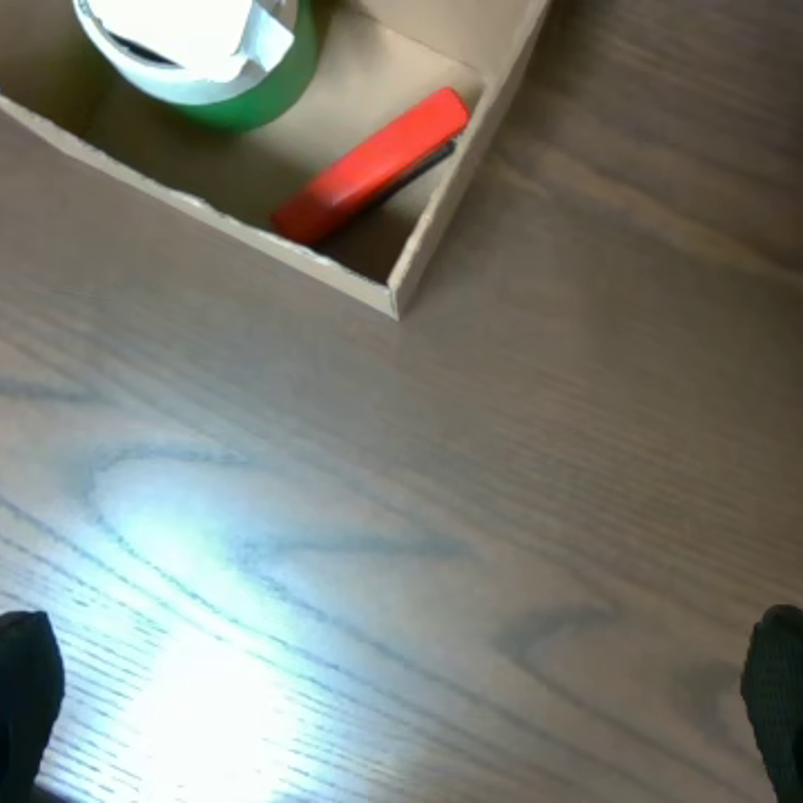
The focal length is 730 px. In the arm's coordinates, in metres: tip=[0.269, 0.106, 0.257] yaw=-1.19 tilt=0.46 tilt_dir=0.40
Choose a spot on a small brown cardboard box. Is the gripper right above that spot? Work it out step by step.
Small brown cardboard box: pixel (407, 47)
Spot straight below the gripper: (405, 484)
Offset right in the image ≈ 0.000 m
Offset up in the image ≈ 0.219 m
Image right, in the arm's axes = (cos(yaw), sin(yaw)) = (cos(-1.19), sin(-1.19)) = (0.372, -0.928)
Image up, in the arm's axes = (-sin(yaw), cos(yaw)) = (0.928, 0.372)
Move = offset right × image right + offset up × image up = 0.000 × (0.372, -0.928) + 0.219 × (0.928, 0.372) = (0.203, 0.081) m
New position = tip + move = (0.269, 0.106) + (0.203, 0.081) = (0.472, 0.187) m
Length of the move = √(0.203² + 0.081²) = 0.219 m
Lined up (within 0.02 m)? 0.219 ≥ 0.02, so no
